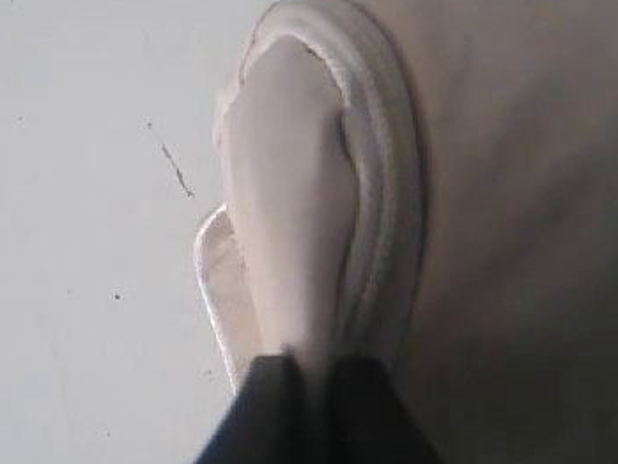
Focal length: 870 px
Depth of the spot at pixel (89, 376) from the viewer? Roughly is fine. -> I'd say 36 cm.
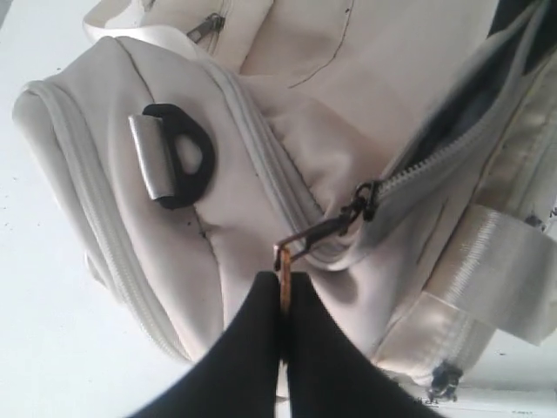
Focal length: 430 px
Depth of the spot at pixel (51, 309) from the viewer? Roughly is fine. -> I'd say 44 cm.
